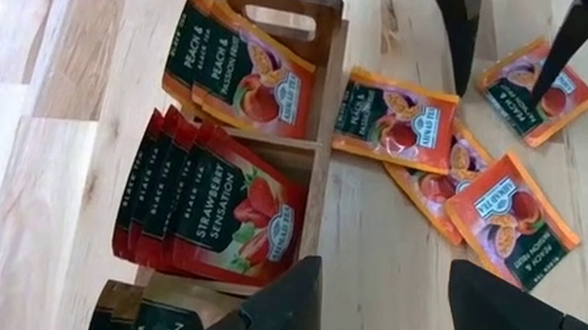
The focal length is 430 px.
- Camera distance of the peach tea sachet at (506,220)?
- 0.267 m
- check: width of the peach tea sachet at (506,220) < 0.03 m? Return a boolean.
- false
